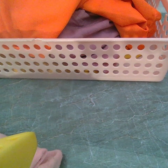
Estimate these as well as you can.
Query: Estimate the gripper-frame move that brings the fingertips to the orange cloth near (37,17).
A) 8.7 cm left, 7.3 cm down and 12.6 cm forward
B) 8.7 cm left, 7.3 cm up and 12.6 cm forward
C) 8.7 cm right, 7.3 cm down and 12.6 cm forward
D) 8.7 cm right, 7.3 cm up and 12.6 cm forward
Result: B)
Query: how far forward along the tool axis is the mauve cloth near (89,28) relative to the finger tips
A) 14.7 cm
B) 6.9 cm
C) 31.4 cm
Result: A)
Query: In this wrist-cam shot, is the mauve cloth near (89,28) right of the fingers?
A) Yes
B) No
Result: B)
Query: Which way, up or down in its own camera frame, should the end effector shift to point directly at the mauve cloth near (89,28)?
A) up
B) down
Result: A)
